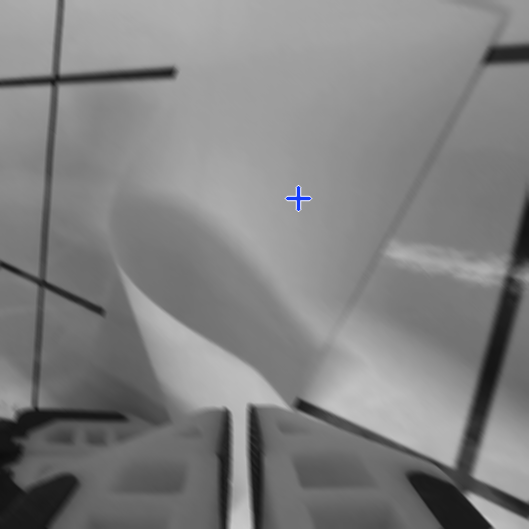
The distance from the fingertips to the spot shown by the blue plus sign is 2.7 in.
